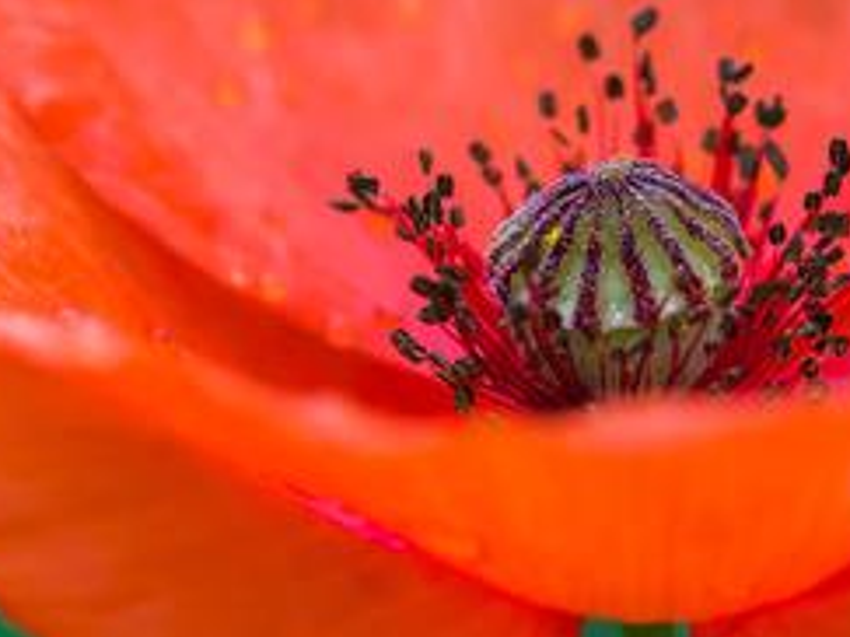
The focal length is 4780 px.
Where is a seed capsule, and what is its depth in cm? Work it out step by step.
Position in the image: (620, 274)
Edges: (487, 267), (739, 285)
Apparent size = sqrt((739 - 487)^2 + (285 - 267)^2) = 253 px
True size ≈ 1.0 cm
Distance from the camera = focal length * true size / apparent size = 4780 * 1.0 / 253 = 18.9 cm
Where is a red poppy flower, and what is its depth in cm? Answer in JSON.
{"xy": [659, 369], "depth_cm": 19.8}
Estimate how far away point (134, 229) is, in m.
0.198
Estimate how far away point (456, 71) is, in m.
0.213
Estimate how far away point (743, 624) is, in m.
0.180
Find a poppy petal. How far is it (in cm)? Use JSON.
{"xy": [690, 456], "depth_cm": 16.0}
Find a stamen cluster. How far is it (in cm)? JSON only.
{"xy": [631, 253], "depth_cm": 19.5}
